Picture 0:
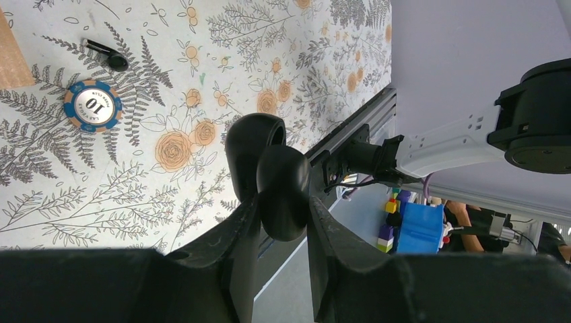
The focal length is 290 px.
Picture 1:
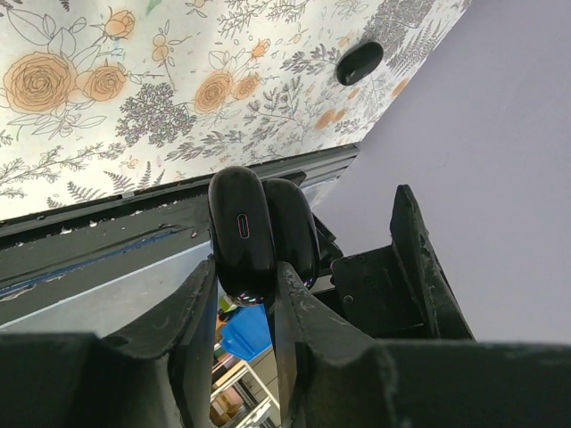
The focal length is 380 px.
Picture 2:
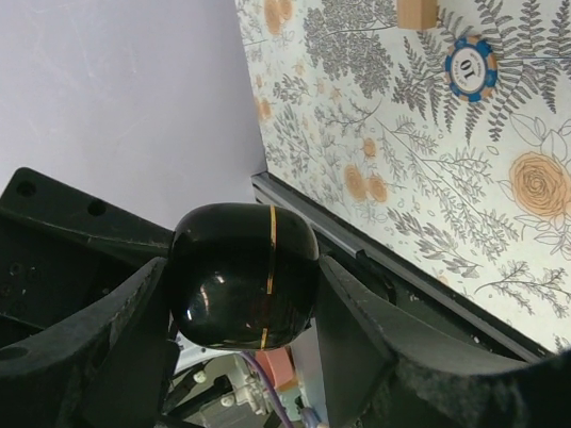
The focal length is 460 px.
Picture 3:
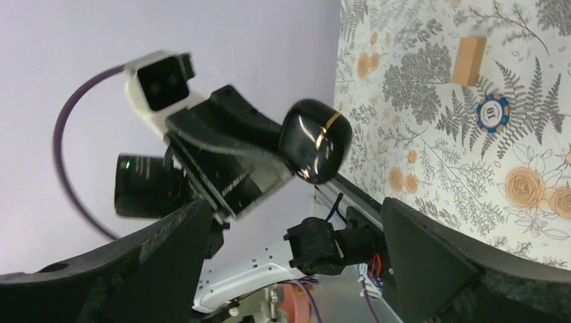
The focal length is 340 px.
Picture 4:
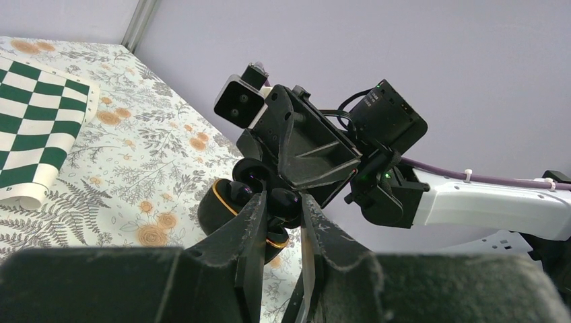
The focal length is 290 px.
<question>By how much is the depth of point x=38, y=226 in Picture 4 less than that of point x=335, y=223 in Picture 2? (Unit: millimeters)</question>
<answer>230 millimetres.</answer>
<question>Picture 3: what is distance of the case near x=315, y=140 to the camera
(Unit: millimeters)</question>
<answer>194 millimetres.</answer>
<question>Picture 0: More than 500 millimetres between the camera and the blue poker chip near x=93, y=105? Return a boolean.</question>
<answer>False</answer>
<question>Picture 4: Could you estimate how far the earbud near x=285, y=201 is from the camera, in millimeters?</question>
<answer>149 millimetres.</answer>
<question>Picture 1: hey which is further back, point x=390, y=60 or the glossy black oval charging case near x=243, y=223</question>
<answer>Point x=390, y=60.</answer>
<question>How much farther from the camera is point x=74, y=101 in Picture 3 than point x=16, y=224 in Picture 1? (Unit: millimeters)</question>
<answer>414 millimetres.</answer>
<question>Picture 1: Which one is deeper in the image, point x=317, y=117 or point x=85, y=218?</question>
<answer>Point x=317, y=117.</answer>
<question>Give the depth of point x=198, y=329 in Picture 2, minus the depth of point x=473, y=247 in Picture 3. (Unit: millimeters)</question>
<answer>22 millimetres.</answer>
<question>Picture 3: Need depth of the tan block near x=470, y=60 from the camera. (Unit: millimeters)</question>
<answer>350 millimetres.</answer>
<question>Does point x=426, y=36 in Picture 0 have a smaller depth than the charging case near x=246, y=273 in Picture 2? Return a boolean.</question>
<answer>False</answer>
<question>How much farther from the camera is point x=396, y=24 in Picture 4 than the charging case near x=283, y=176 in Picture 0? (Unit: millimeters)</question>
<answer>485 millimetres.</answer>
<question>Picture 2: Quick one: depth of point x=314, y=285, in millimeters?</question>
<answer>138 millimetres.</answer>
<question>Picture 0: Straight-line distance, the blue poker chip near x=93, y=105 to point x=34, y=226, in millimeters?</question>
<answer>97 millimetres.</answer>
